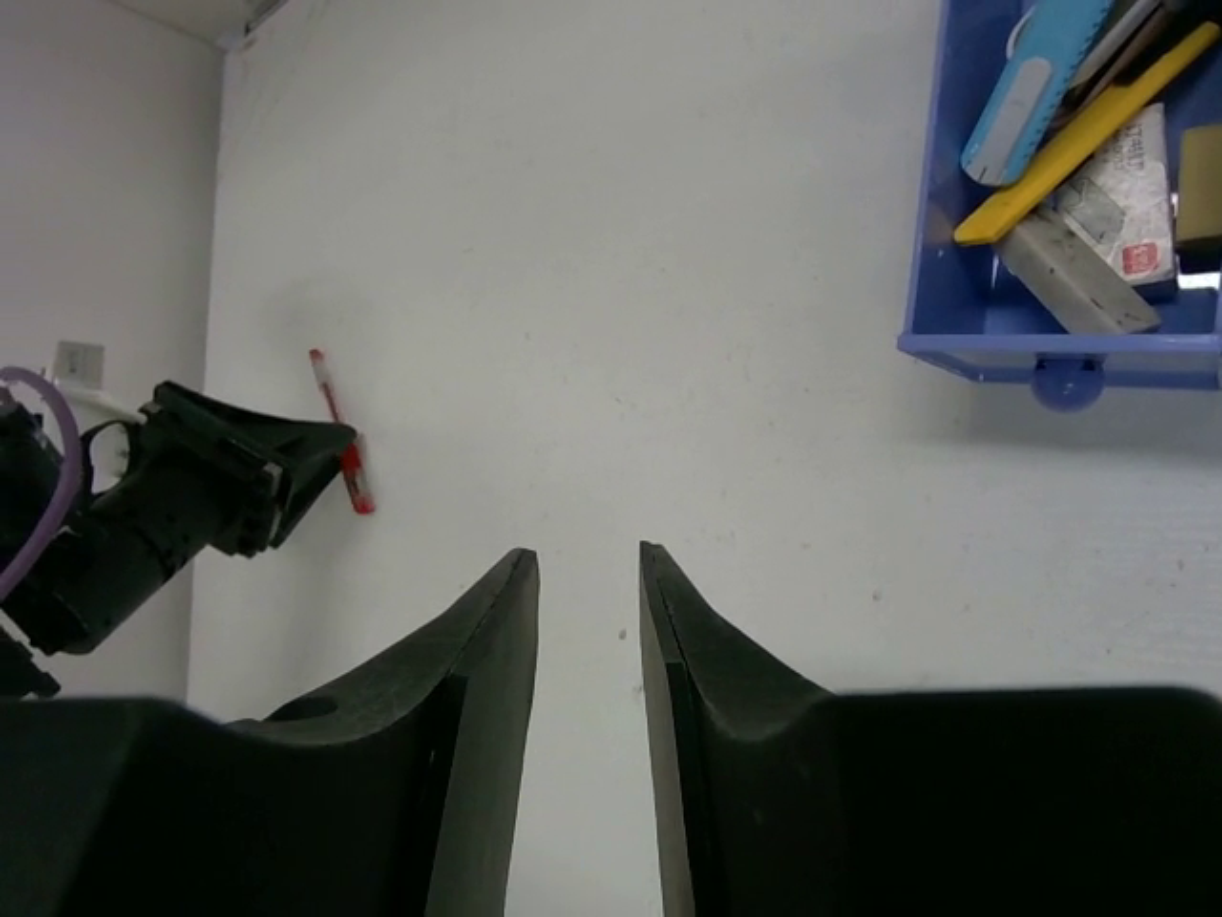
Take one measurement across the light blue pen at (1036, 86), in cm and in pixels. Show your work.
Real size ≈ 1.8 cm
Edge pixels: (1004, 69), (1060, 99)
Apparent size = sqrt((1060 - 1004)^2 + (99 - 69)^2) = 64 px
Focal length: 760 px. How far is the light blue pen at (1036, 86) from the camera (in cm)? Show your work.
Depth = focal length * real size / apparent size = 760 * 1.8 / 64 = 21.4 cm
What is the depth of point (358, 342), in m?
0.538
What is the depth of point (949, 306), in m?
0.234
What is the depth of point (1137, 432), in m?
0.236
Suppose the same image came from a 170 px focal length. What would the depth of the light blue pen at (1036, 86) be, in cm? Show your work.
Depth = focal length * real size / apparent size = 170 * 1.8 / 64 = 4.8 cm
